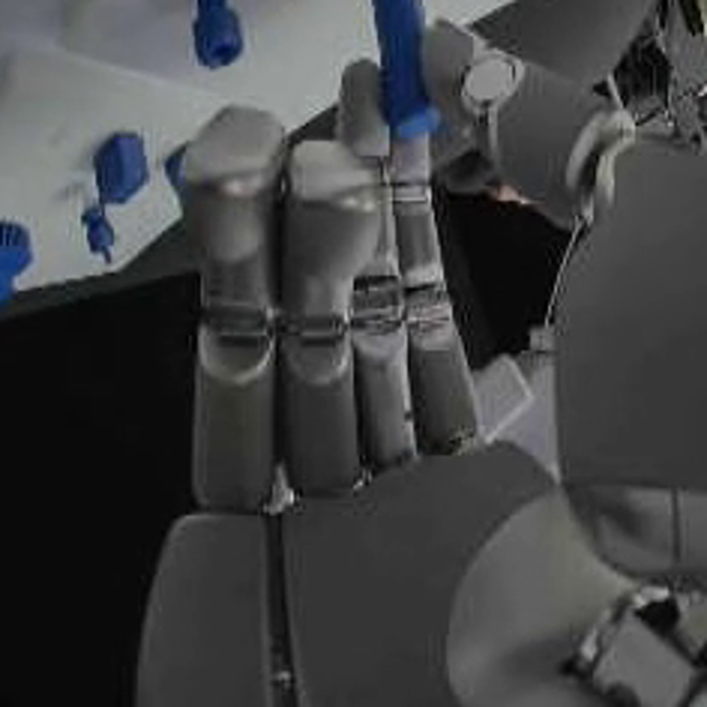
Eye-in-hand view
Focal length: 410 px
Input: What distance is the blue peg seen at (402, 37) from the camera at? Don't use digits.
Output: ten centimetres
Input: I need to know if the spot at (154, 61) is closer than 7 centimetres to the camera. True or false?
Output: false
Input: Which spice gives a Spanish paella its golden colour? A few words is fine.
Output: Saffron
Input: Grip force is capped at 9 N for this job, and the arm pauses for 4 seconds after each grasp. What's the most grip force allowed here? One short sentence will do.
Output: The grip force is capped at 9 N.
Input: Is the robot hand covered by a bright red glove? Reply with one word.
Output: No
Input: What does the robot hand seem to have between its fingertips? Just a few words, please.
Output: A long blue plastic piece
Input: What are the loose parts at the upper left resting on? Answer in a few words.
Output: A white surface
